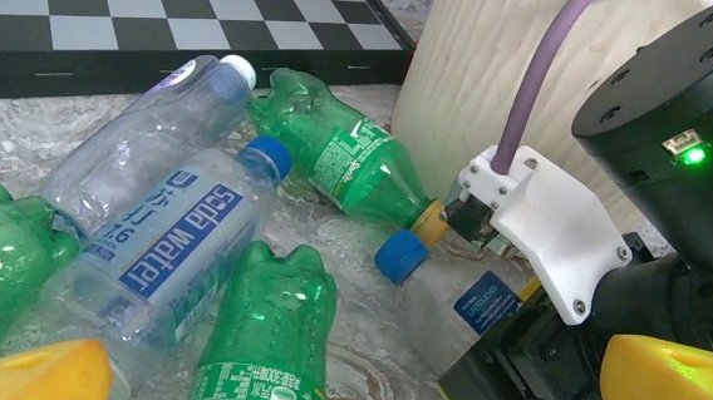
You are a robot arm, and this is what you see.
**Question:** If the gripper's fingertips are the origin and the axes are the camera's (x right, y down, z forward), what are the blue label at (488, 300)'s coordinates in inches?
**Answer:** (3.0, 1.1, 6.7)

